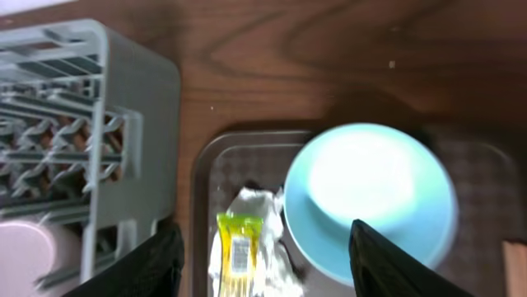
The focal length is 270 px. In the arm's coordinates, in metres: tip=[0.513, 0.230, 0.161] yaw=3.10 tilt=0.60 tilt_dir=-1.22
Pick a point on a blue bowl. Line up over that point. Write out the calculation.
Blue bowl: at (371, 194)
Going straight down, the gripper lands at: (302, 208)
Error right in the image ~ 0.058 m
Error up in the image ~ 0.011 m
Image right, in the arm's axes = (cos(yaw), sin(yaw)) = (cos(3.10), sin(3.10)) = (-0.999, 0.042)
Image up, in the arm's axes = (-sin(yaw), cos(yaw)) = (-0.042, -0.999)
Move = error right * image right + error up * image up = 0.058 * (-0.999, 0.042) + 0.011 * (-0.042, -0.999) = (-0.058, -0.009) m
Goal = tip + move = (0.513, 0.230) + (-0.058, -0.009) = (0.455, 0.221) m
Length of the move = sqrt((-0.058)**2 + (-0.009)**2) = 0.059 m
Lined up to begin with (within 0.02 m)? 0.059 >= 0.02, so no
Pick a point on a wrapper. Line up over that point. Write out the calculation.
Wrapper: at (239, 252)
Going straight down, the gripper lands at: (302, 208)
Error right in the image ~ -0.056 m
Error up in the image ~ -0.039 m
Image right, in the arm's axes = (cos(yaw), sin(yaw)) = (cos(3.10), sin(3.10)) = (-0.999, 0.042)
Image up, in the arm's axes = (-sin(yaw), cos(yaw)) = (-0.042, -0.999)
Move = error right * image right + error up * image up = -0.056 * (-0.999, 0.042) + (-0.039) * (-0.042, -0.999) = (0.058, 0.037) m
Goal = tip + move = (0.513, 0.230) + (0.058, 0.037) = (0.571, 0.267) m
Length of the move = sqrt(0.058**2 + 0.037**2) = 0.069 m
Lined up to begin with (within 0.02 m)? 0.069 >= 0.02, so no
